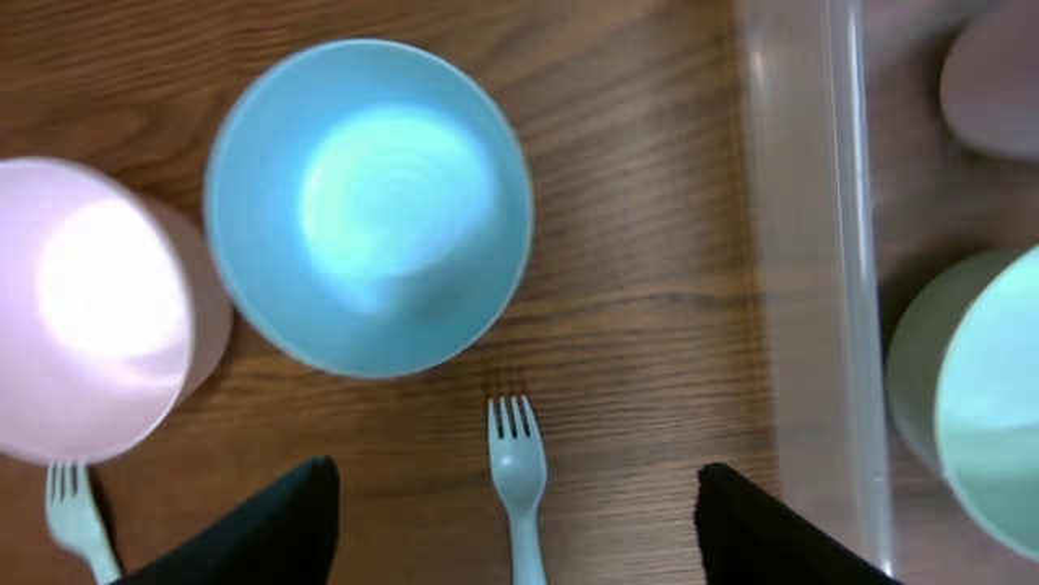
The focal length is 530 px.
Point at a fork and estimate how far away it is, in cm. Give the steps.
Pixel: (513, 436)
Endpoints: (498, 493), (545, 488)
Apparent size = sqrt((545 - 498)**2 + (493 - 488)**2) = 47 px
True size ~ 2.1 cm
Depth = focal length * true size / apparent size = 530 * 2.1 / 47 = 23.7 cm
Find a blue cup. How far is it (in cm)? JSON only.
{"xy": [369, 200], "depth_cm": 23.4}
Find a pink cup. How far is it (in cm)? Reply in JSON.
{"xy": [114, 298], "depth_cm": 25.0}
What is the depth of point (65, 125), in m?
0.242
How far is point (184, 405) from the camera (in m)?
0.256
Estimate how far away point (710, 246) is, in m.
0.225
